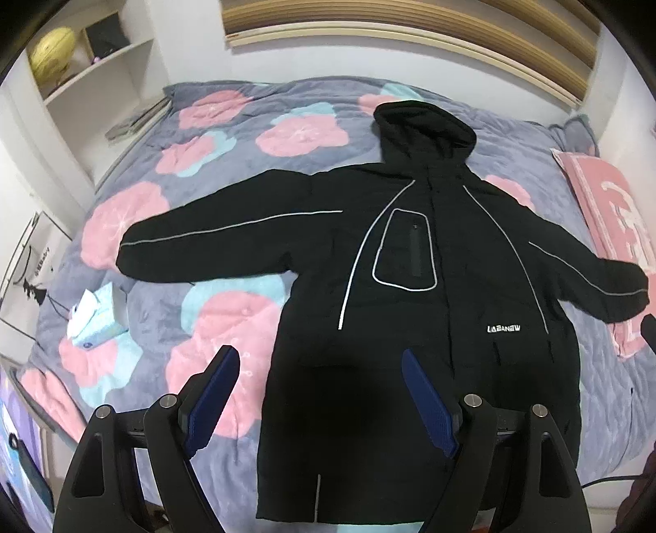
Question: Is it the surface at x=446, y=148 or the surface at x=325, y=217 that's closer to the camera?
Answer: the surface at x=325, y=217

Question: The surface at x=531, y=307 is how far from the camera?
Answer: roughly 355 millimeters

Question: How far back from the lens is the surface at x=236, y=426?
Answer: roughly 300 millimeters

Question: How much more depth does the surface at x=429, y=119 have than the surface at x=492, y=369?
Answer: roughly 232 millimeters

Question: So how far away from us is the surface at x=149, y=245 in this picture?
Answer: roughly 428 millimeters

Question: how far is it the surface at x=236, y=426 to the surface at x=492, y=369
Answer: roughly 387 millimeters

